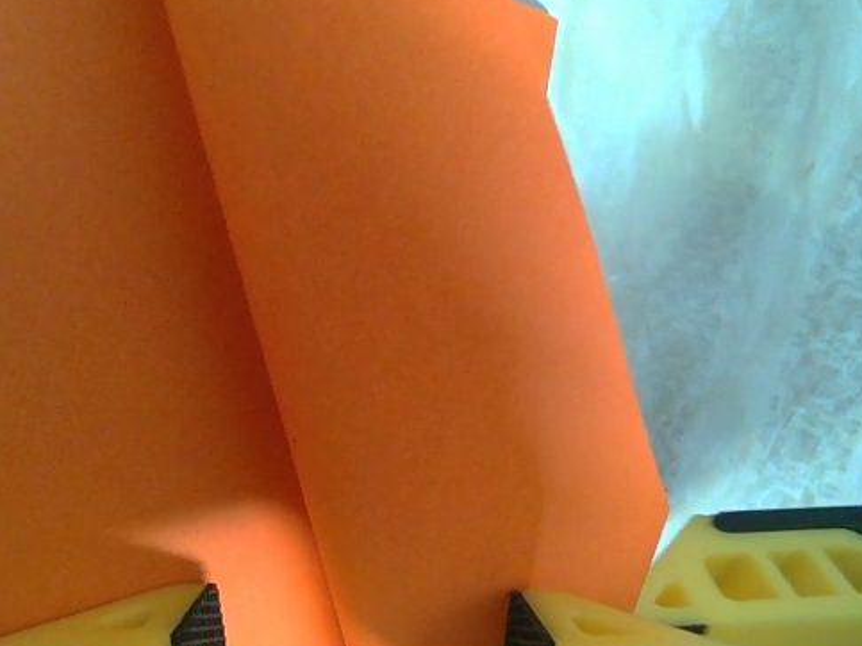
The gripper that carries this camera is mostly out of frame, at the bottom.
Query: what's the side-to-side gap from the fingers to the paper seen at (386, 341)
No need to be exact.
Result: Right: 2 millimetres
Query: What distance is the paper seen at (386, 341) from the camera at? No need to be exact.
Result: Approximately 75 millimetres
